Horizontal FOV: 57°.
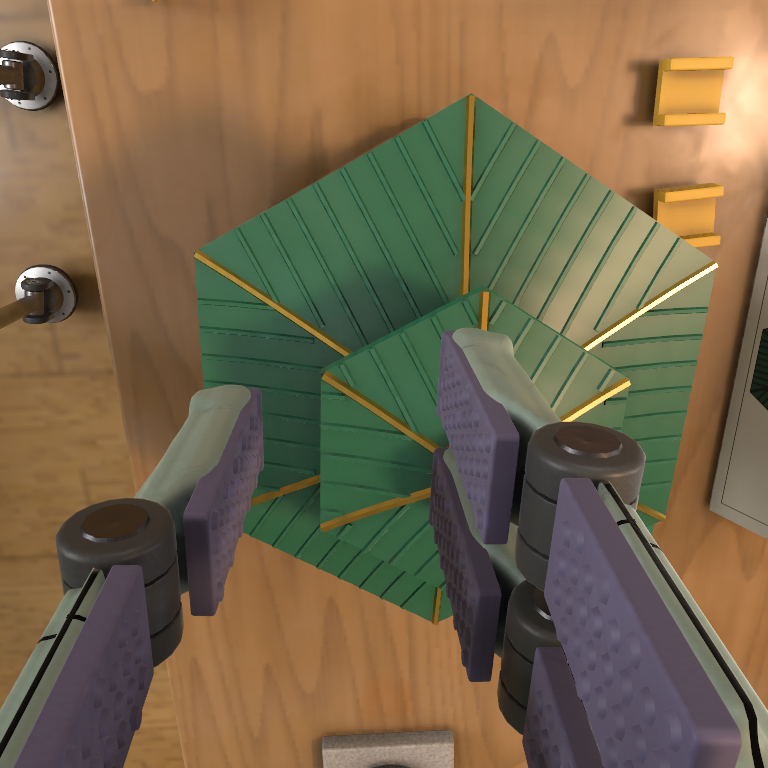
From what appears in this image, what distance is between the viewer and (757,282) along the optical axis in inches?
16.16

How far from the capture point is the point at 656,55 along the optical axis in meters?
0.369

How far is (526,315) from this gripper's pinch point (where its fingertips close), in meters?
0.100

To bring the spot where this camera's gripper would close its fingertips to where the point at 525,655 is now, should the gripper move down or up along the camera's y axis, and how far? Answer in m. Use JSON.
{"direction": "down", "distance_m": 0.022}

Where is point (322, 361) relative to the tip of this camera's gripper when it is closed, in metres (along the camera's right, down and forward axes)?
(-0.015, -0.024, 0.119)

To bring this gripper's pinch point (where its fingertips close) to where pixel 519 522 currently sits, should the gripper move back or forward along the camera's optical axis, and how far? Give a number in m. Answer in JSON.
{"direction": "back", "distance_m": 0.032}

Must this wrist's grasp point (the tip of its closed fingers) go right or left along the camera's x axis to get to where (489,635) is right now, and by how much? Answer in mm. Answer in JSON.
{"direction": "right", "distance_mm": 23}

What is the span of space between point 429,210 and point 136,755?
1753mm

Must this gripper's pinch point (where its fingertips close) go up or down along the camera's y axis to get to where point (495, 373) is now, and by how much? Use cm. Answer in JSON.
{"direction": "up", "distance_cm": 1.8}

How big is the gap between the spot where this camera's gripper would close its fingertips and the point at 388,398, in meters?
0.084

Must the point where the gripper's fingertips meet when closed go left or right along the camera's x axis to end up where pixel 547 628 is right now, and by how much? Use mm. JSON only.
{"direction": "right", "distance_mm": 29}

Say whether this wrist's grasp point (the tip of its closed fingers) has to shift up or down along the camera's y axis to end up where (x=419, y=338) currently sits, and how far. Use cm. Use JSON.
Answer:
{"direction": "up", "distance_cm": 3.0}

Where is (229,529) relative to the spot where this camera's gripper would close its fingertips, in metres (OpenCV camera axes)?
(-0.018, 0.007, -0.018)

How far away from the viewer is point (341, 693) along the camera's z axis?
0.524 m

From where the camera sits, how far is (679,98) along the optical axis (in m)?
0.364

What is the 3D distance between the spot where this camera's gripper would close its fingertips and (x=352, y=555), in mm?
171

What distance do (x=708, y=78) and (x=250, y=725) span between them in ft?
1.723

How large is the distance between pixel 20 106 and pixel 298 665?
98.4 cm

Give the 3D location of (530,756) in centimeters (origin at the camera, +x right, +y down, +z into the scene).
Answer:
(2.0, 5.0, 9.3)

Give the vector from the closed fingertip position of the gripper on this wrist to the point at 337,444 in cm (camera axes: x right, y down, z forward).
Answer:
(-0.8, 0.3, 9.1)
